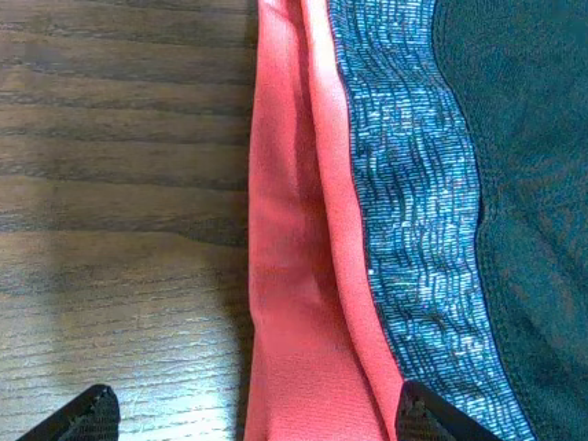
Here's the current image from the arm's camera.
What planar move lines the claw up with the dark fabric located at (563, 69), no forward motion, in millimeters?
115 right; 60 up
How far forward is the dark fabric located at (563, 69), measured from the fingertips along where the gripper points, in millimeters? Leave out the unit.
102
